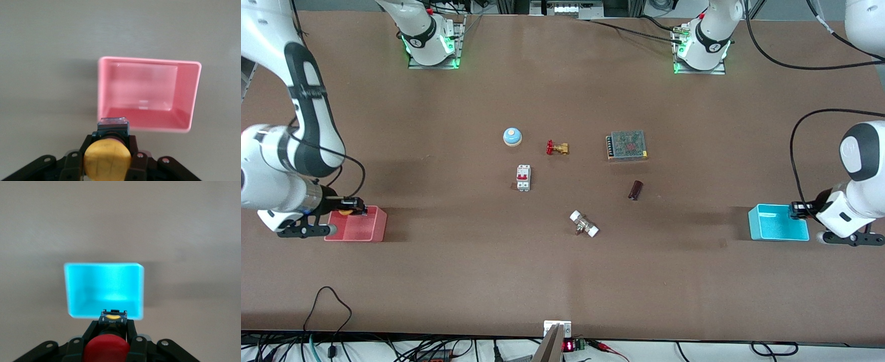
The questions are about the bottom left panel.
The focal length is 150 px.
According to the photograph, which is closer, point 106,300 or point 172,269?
point 172,269

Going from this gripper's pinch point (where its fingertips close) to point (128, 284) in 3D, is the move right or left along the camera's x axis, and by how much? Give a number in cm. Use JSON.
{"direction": "right", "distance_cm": 2.6}

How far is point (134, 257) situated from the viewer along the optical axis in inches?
12.91

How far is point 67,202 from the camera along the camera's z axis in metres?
0.31

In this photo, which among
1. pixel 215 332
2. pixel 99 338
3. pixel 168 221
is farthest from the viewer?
pixel 215 332

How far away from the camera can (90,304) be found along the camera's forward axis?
1.085 ft

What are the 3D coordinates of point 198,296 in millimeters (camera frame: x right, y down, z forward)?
(178, 55, 336)

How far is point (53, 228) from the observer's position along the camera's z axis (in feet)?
1.07

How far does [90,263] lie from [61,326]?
7.19 inches

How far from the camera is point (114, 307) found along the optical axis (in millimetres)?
318

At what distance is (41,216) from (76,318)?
0.26 metres

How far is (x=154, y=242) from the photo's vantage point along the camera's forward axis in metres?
0.32

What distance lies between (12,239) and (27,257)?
0.05 metres

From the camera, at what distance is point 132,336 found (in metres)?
0.12

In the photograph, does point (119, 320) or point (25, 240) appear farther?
point (25, 240)

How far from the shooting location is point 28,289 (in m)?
0.36

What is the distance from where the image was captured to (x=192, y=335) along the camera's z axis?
35.6 centimetres

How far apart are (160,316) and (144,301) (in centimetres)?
5.5

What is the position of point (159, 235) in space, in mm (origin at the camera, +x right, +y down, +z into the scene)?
(82, -82, 315)

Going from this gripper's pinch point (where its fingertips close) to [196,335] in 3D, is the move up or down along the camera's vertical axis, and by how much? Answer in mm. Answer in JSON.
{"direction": "down", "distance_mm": 90}

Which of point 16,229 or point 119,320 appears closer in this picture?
point 119,320

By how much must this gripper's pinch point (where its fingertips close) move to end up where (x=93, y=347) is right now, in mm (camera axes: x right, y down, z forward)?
(-10, -8, -58)

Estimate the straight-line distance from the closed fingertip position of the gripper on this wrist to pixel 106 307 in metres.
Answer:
0.16

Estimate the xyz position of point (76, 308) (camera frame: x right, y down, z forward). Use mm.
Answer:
(-95, 75, 308)

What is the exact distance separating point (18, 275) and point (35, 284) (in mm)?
46

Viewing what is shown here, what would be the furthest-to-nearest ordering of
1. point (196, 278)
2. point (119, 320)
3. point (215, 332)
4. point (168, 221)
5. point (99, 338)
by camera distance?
point (215, 332) → point (196, 278) → point (168, 221) → point (119, 320) → point (99, 338)

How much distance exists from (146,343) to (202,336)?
0.32 m
